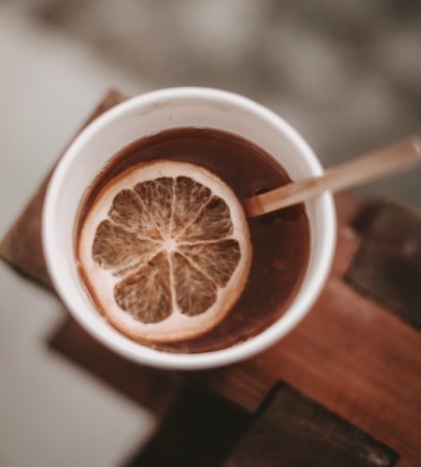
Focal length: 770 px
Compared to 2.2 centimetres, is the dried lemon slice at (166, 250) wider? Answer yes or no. Yes
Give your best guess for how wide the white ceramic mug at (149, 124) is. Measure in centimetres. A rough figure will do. 8 centimetres
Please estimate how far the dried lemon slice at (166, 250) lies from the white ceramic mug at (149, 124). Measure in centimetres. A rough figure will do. 4 centimetres
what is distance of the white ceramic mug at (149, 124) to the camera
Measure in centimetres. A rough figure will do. 24 centimetres
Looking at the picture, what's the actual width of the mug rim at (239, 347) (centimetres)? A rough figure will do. 8 centimetres
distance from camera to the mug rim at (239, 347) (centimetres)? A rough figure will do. 21 centimetres
